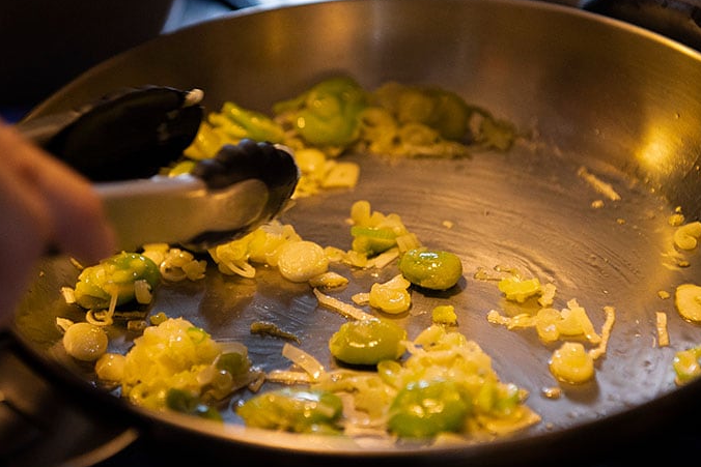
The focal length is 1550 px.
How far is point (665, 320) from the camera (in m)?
0.52
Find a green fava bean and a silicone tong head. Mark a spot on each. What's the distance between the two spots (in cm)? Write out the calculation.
Green fava bean: pixel (292, 411), depth ≈ 46.4 cm
Silicone tong head: pixel (121, 133), depth ≈ 49.8 cm
Gap across the image ≈ 10.3 cm
Depth gap = 49.8 - 46.4 = 3.4 cm
Distance = √(gap across the image² + depth gap²) = √(10.3² + 3.4²) = 10.8 cm
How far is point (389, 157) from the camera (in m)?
0.61
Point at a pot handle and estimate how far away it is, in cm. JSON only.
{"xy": [694, 12], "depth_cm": 56.7}
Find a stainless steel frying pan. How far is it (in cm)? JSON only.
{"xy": [500, 210], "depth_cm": 57.9}
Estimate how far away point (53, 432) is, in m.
0.42
